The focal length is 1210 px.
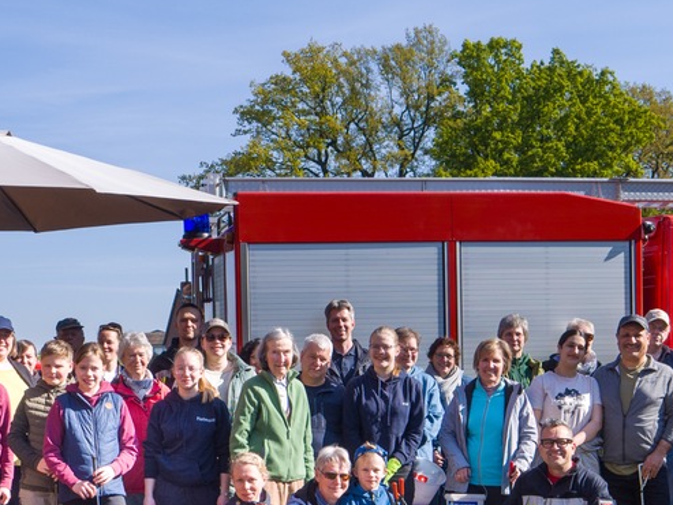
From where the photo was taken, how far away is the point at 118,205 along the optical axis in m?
9.67

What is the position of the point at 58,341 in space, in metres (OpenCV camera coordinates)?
(-1.75, 0.56, 7.54)

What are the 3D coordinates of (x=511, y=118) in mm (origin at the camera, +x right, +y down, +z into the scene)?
(5797, -4411, 40957)

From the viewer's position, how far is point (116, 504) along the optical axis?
714 centimetres

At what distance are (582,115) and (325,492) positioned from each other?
35.5m

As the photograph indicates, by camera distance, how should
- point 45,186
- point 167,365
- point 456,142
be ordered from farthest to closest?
point 456,142
point 167,365
point 45,186

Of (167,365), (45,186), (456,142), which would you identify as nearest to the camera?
(45,186)

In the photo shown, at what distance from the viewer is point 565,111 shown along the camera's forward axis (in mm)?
40759

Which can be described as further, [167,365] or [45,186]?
[167,365]

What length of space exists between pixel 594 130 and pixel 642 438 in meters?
33.7

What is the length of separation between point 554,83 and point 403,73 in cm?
702

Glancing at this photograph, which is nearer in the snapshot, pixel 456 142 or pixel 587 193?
pixel 587 193

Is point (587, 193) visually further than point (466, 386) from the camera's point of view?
Yes

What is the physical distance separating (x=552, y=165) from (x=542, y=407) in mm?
32477

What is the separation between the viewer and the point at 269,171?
140 feet

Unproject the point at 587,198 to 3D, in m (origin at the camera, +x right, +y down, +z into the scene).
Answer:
(2.10, -0.44, 10.28)

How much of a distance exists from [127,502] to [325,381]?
4.97ft

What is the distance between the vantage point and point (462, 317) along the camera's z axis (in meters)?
10.00

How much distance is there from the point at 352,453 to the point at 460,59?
35820 millimetres

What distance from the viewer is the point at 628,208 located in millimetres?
10338

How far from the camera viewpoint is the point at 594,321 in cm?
1015

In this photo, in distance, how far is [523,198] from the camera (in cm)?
1017

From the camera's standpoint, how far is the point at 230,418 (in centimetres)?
747
